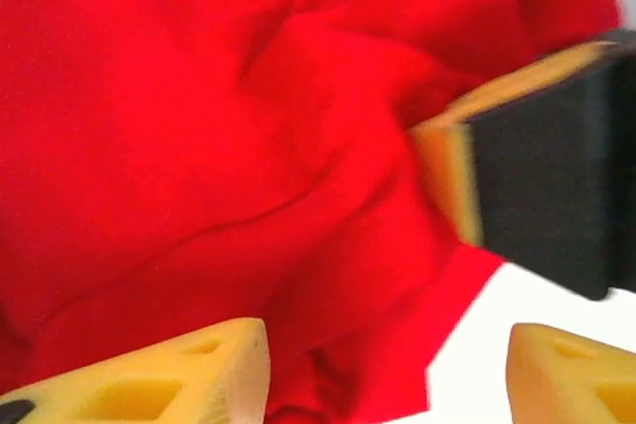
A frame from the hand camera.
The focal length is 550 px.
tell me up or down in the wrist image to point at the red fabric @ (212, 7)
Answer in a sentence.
In the camera picture, the jaws need to travel toward the red fabric by going up.
